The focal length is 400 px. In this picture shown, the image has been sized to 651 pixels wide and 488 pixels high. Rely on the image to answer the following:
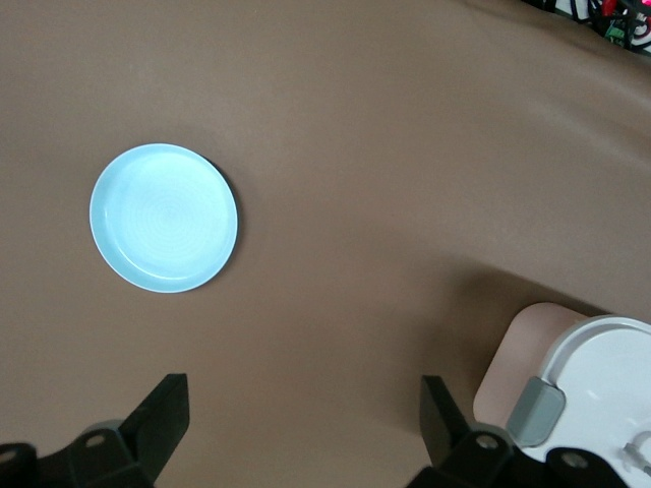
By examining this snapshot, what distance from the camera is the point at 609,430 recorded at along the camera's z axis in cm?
37.7

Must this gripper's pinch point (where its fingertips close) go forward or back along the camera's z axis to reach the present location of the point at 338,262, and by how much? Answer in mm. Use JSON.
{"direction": "forward", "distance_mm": 348}

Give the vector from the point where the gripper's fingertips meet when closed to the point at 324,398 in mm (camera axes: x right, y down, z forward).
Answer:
(5, 144, 377)

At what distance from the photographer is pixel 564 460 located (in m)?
0.096

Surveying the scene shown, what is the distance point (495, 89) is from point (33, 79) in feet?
1.860

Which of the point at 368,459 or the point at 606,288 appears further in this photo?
the point at 368,459

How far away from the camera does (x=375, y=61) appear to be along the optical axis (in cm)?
47.3

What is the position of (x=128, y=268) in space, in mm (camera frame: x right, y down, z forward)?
(-259, 27, 507)

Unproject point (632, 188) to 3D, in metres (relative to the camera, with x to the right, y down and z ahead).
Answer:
(0.383, -0.075, 0.493)

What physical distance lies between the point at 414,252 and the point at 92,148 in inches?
16.92

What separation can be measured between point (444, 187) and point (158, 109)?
1.210ft

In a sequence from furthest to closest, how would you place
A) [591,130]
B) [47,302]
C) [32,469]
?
1. [47,302]
2. [591,130]
3. [32,469]

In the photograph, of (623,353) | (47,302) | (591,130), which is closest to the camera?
(623,353)

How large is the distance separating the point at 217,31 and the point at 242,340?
15.34 inches

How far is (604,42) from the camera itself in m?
0.465

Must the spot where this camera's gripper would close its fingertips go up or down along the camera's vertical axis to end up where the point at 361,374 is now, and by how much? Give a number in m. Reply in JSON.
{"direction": "down", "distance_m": 0.110}

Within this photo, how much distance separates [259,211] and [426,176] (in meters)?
0.215

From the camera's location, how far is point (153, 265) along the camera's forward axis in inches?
20.14

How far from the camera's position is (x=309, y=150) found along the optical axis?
0.490m

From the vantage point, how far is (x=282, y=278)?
0.516 meters

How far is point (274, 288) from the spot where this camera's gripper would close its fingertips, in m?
0.359

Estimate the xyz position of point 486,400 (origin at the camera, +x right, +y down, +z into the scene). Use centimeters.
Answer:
(19.7, 18.9, 48.8)

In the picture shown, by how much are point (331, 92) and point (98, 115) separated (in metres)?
0.291

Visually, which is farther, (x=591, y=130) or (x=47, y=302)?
(x=47, y=302)

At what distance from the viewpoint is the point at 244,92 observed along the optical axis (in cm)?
48.0

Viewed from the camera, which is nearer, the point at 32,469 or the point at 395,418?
the point at 32,469

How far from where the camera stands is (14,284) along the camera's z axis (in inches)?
20.50
